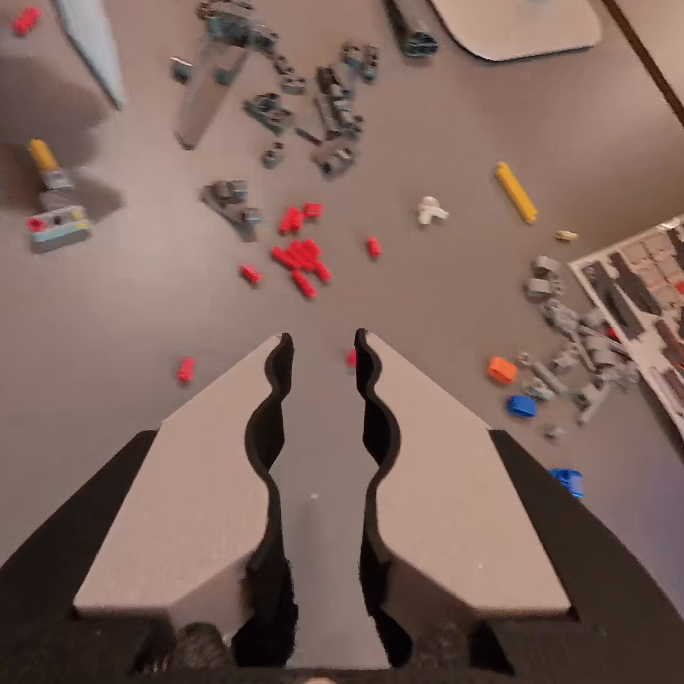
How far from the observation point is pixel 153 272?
210 mm

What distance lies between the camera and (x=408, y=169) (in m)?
0.290

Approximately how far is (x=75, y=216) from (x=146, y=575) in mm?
181

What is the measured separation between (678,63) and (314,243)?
0.427 m

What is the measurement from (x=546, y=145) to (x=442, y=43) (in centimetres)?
9.9

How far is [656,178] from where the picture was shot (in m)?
0.385

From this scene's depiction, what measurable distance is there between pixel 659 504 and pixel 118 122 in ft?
1.158

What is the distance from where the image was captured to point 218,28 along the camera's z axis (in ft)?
0.869

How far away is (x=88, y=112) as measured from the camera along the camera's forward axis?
0.740 feet

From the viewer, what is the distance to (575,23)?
40.8 centimetres

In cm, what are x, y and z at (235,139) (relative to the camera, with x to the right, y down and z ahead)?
(-5.6, -10.2, 25.1)

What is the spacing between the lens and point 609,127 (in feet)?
1.264

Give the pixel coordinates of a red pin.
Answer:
[351, 357]

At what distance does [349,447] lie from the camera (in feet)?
0.706

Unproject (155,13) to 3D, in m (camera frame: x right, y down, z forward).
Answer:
(-0.099, -0.170, 0.260)
